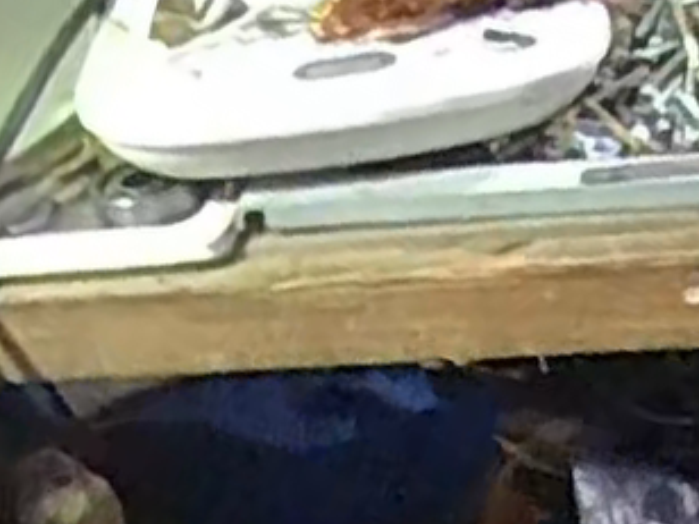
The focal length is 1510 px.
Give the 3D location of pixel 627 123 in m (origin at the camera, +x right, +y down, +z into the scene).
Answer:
(0.085, -0.042, 0.452)

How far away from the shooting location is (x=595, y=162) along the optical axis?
442 millimetres

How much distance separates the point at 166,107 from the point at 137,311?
6.3 centimetres

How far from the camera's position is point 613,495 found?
0.743 m

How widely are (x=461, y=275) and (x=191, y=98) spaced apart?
10.1 cm

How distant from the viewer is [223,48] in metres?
0.494

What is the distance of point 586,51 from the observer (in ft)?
1.500

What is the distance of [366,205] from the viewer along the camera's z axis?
447 millimetres

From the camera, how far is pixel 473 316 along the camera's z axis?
0.437m

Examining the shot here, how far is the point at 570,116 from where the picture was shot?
1.486ft

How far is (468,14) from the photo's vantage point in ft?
1.572

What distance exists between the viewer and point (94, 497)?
22.08 inches

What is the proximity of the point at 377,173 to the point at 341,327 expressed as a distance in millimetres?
49

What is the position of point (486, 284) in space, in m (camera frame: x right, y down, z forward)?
(0.039, 0.006, 0.431)

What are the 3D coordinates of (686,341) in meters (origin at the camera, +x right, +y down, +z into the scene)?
(0.097, 0.023, 0.430)

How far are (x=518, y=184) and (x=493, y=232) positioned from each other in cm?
1.7

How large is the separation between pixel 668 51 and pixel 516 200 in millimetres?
78

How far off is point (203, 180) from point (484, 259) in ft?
0.308
